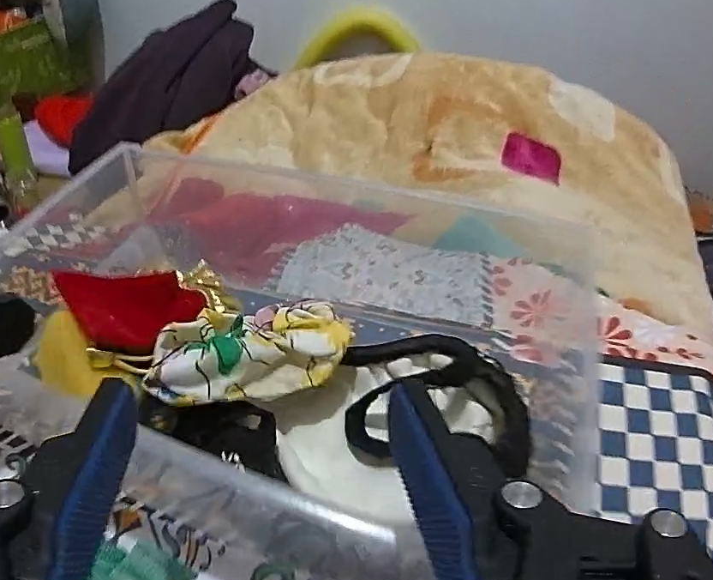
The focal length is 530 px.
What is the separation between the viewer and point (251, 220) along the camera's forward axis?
0.283m

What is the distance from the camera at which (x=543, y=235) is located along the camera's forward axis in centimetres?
23.0

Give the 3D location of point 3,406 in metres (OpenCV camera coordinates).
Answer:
(-0.147, 0.052, 0.186)

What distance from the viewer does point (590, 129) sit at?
0.705m

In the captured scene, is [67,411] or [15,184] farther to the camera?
[15,184]

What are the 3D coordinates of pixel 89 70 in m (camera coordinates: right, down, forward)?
(-0.935, -0.792, 1.612)

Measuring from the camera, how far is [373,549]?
5.30 inches

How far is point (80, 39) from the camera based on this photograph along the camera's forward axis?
55.19 inches

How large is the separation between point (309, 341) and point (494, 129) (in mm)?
589

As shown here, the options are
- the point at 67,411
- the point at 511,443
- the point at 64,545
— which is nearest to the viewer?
the point at 64,545

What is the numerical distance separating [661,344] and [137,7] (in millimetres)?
1773

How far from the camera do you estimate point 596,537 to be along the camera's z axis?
2.97 inches

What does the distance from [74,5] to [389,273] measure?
162.1 centimetres

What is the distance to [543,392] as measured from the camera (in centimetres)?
25.0

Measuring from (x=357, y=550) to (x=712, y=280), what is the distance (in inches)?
57.30

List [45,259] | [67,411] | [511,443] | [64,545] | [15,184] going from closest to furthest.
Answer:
[64,545], [67,411], [511,443], [45,259], [15,184]

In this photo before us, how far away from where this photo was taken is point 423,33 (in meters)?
1.403

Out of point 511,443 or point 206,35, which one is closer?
point 511,443

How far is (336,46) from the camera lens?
146.2cm

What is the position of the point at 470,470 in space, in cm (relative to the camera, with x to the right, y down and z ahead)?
(2.1, 3.2, 8.9)

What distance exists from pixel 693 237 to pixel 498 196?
1.068 ft

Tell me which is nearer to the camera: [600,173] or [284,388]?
[284,388]

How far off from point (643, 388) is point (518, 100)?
56.7 centimetres
